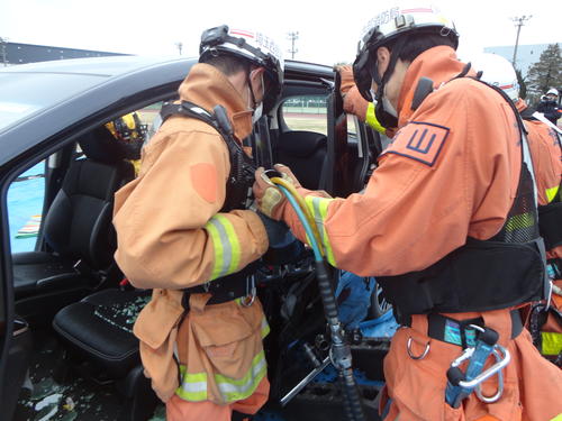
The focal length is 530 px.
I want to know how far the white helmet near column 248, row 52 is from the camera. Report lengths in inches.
about 57.5 inches

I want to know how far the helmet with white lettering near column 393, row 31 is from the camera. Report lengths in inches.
about 56.9 inches

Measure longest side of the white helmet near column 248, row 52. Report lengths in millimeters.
about 247 millimeters

